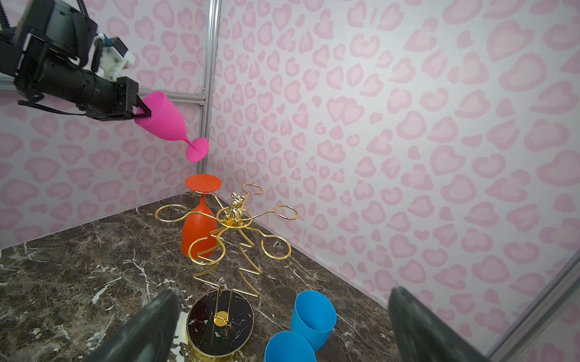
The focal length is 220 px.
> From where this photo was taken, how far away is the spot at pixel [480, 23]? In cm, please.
I'd say 49.7 cm.
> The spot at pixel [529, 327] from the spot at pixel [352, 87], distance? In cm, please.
My estimate is 71.5 cm.
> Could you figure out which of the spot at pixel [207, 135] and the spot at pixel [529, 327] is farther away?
The spot at pixel [207, 135] is farther.
